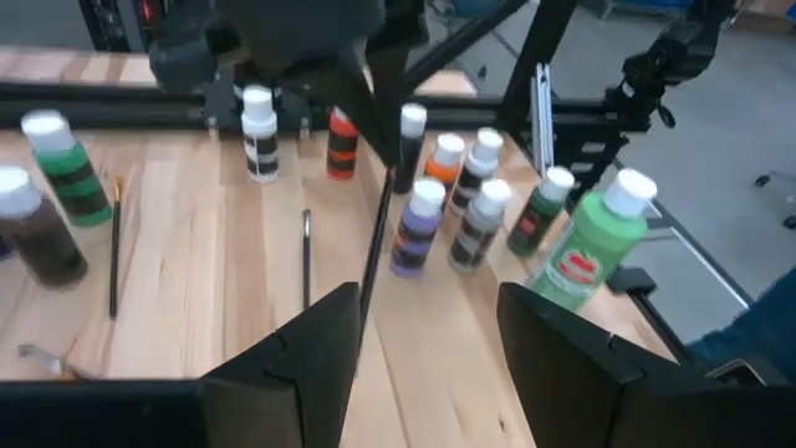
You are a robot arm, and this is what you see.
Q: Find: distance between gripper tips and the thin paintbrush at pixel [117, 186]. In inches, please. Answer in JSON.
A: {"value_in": 16.7}
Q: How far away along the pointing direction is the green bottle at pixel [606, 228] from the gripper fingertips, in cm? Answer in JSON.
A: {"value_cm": 16.8}
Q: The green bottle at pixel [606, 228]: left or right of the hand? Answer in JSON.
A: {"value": "right"}
